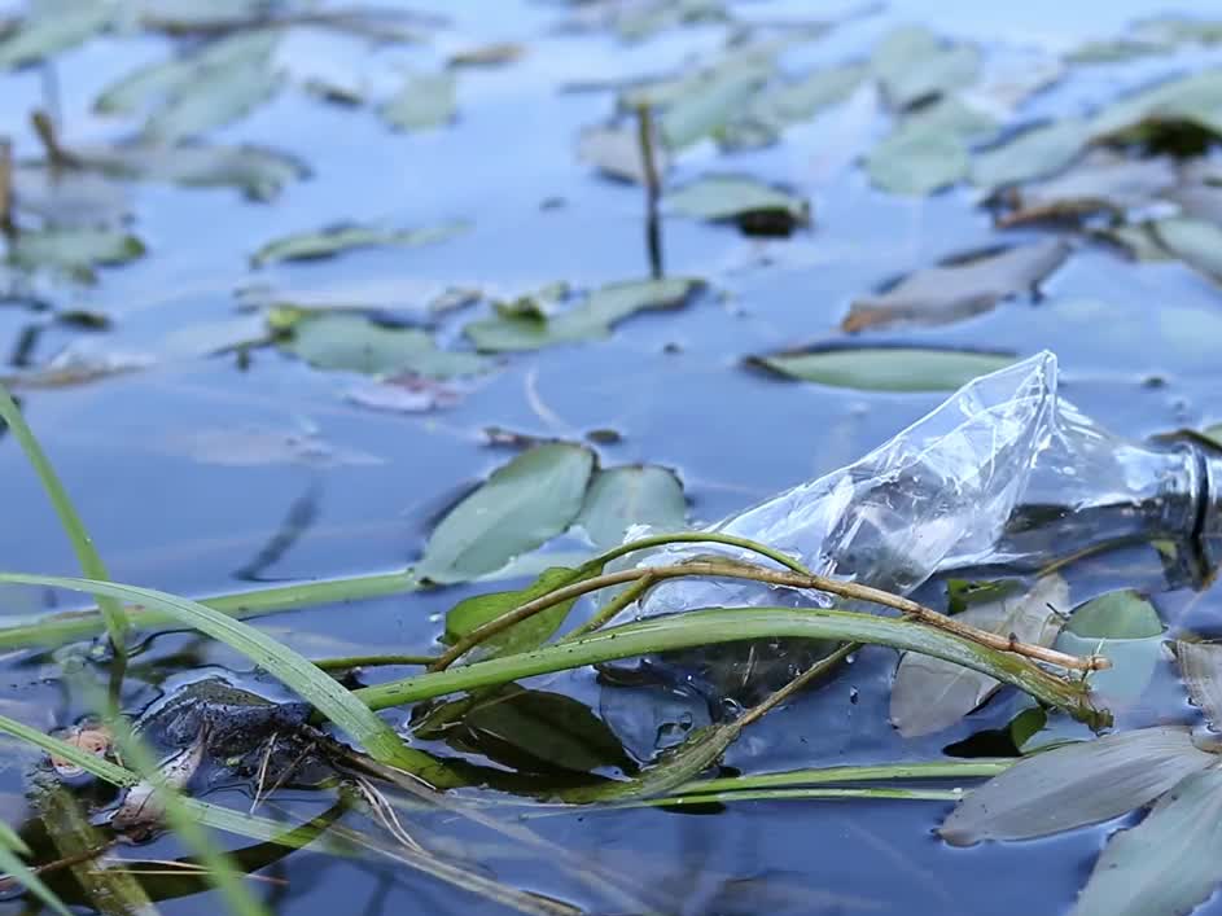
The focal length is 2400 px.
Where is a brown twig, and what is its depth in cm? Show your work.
Position in the image: (774, 582)
Edges: (445, 651), (1107, 661)
Span in pixels = √((1107 − 445)² + (661 − 651)²) = 662 px
Physical span ≈ 19.6 cm
Depth = focal length × physical span / span in pixels = 2400 × 19.6 / 662 = 71.1 cm
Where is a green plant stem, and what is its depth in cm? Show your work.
Position in the image: (728, 632)
Edges: (357, 692), (1080, 686)
Span in pixels = √((1080 − 357)² + (692 − 686)²) = 723 px
Physical span ≈ 21.2 cm
Depth = focal length × physical span / span in pixels = 2400 × 21.2 / 723 = 70.4 cm
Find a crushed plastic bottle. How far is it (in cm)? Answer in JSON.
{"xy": [951, 517], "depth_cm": 79.7}
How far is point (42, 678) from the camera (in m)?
0.78
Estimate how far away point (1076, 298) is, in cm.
101.7
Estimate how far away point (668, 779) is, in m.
0.71
